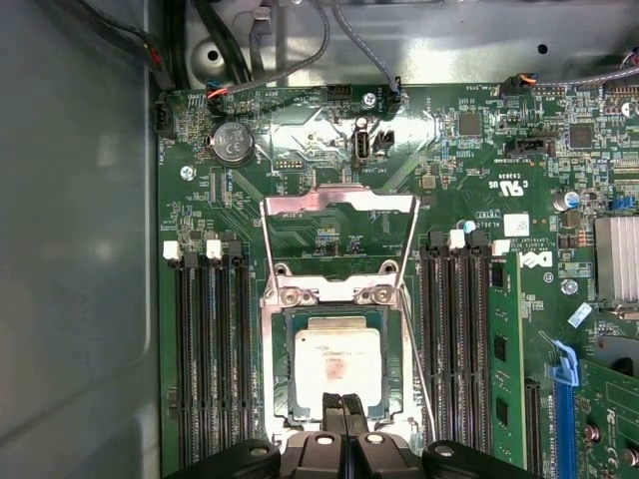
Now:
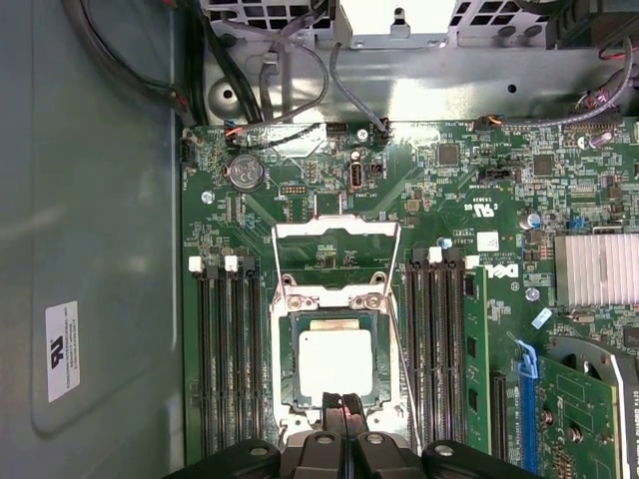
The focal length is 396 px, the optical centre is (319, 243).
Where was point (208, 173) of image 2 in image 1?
[188, 144]
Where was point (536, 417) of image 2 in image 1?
[577, 432]
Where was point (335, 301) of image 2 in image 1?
[338, 295]
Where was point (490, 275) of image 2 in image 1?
[521, 264]
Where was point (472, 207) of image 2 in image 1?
[498, 184]
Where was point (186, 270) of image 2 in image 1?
[161, 259]
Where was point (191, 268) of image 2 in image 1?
[166, 256]
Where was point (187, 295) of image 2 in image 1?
[163, 288]
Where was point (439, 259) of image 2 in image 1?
[461, 245]
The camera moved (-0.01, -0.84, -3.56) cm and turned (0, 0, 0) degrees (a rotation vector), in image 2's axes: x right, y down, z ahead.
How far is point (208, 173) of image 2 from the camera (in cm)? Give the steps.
In image 1: (188, 144)
Lens distortion: small
Without the rotation = (188, 144) rotated by (0, 0, 0) degrees = (188, 144)
Parallax in y = 144 − 173 = -29 px
Pixels from centre = 144 − 243 = -99 px
Depth = (focal length × move down − pixels from centre × move ahead) ÷ parallax = (396 × (-0.84) − (-99) × (-3.56)) ÷ (-29) = (-332.64 − 352.44) ÷ (-29) = -685.08 ÷ (-29) = 23.6 cm
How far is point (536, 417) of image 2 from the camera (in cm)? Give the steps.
In image 1: (577, 432)
Lens distortion: small
Without the rotation = (577, 432) rotated by (0, 0, 0) degrees = (577, 432)
Parallax in x = 577 − 536 = 41 px
Pixels from centre = 577 − 319 = 258 px
Depth = (focal length × move right − pixels from centre × move ahead) ÷ parallax = (396 × (-0.01) − 258 × (-3.56)) ÷ 41 = (-3.96 − (-918.48)) ÷ 41 = 914.52 ÷ 41 = 22.3 cm
